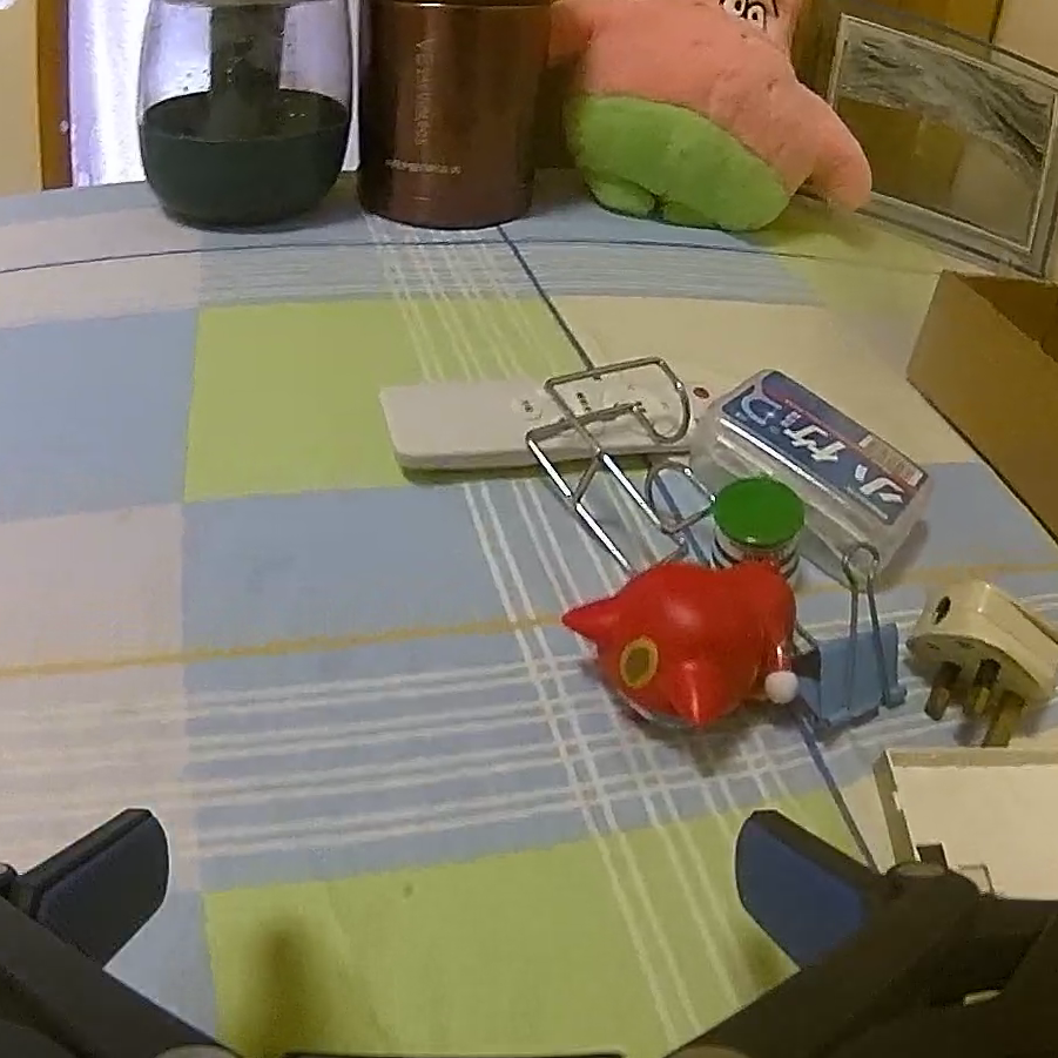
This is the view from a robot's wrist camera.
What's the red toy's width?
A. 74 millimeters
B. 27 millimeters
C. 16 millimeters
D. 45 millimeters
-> D.
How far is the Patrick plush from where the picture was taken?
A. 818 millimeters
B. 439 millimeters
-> B.
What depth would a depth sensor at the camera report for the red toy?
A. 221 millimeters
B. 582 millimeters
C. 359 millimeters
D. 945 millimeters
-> A.
